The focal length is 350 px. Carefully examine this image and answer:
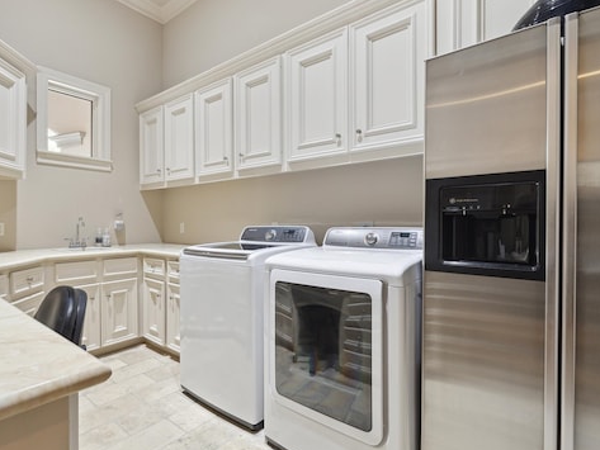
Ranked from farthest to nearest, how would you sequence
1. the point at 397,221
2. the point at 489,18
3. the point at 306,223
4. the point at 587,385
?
the point at 306,223 → the point at 397,221 → the point at 489,18 → the point at 587,385

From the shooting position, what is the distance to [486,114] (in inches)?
53.2

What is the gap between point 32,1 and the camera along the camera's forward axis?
111 inches

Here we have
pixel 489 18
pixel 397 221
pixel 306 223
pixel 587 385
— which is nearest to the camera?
pixel 587 385

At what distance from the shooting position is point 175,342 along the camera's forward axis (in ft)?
9.01

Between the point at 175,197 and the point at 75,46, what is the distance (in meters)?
1.71

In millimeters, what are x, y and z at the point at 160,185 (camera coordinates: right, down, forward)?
(-1406, -394, 3361)

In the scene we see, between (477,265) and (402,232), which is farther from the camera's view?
(402,232)

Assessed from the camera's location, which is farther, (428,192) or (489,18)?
(489,18)

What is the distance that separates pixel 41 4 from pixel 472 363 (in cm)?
410

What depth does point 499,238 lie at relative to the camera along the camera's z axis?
4.66 feet

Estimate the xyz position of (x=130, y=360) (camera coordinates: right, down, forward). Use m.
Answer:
(-1.43, 1.14, 2.77)

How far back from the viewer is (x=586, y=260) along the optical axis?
120 cm

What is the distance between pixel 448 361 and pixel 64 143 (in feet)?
12.1

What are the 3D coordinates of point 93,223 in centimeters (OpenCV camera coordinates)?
(-204, -1, 323)

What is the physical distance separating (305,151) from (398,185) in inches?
24.9

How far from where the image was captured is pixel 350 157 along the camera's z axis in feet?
6.98

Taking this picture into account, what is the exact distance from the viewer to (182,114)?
311cm

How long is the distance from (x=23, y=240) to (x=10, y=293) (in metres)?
0.94

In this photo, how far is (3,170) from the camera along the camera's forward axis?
7.38 feet

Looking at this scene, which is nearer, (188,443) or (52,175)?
(188,443)

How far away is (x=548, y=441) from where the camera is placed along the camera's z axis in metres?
1.24

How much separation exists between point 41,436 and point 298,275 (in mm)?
1210
